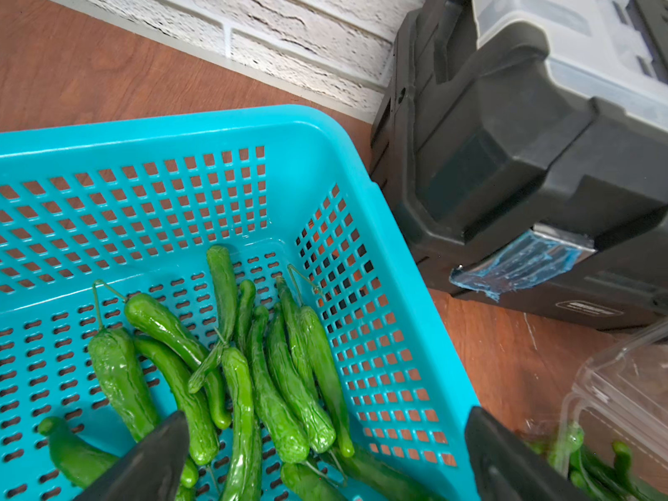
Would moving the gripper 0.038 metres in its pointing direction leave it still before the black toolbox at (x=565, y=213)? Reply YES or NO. YES.
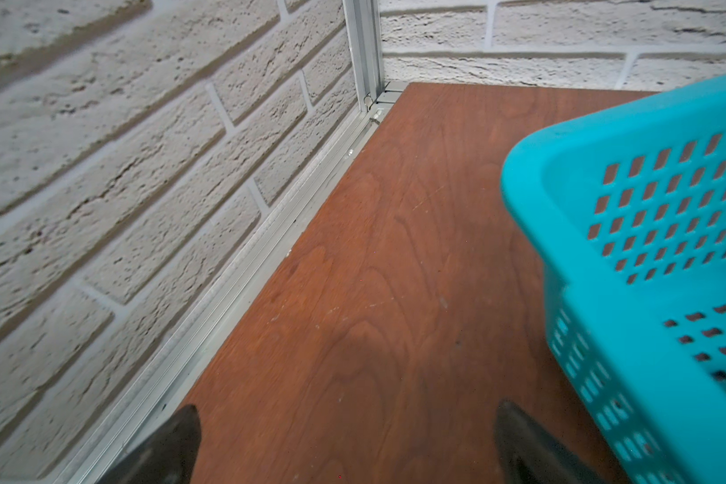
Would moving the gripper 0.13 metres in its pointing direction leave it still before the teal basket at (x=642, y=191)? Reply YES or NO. NO.
